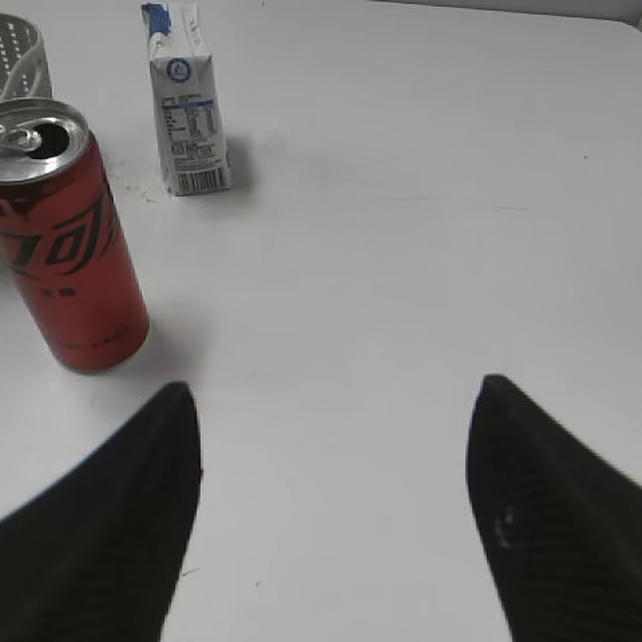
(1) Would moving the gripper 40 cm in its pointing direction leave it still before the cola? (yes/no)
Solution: No
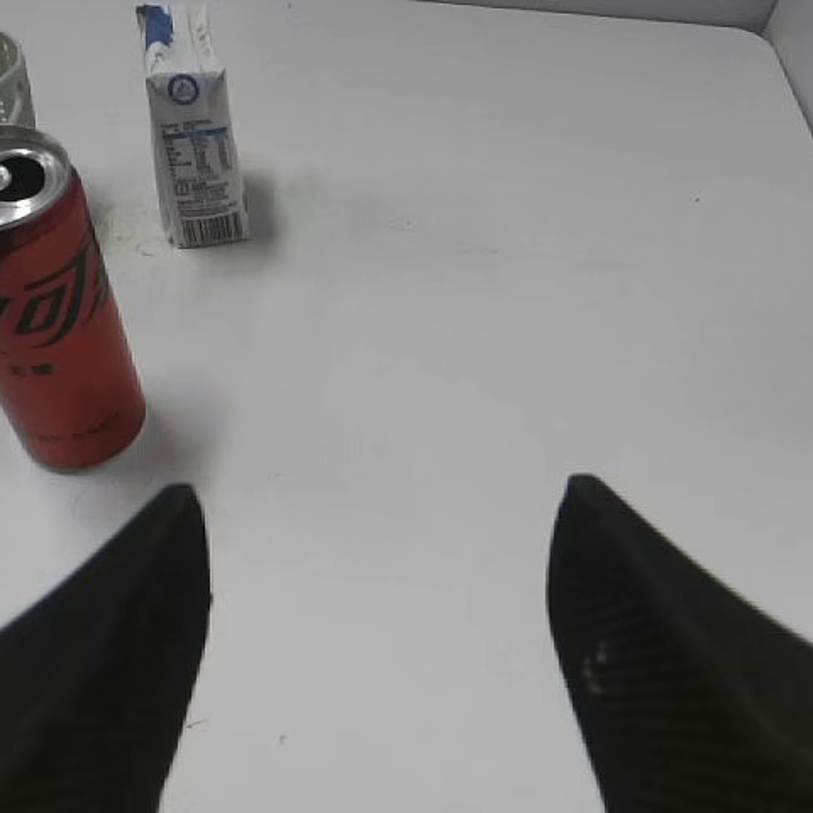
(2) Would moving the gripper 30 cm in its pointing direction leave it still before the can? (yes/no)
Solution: No
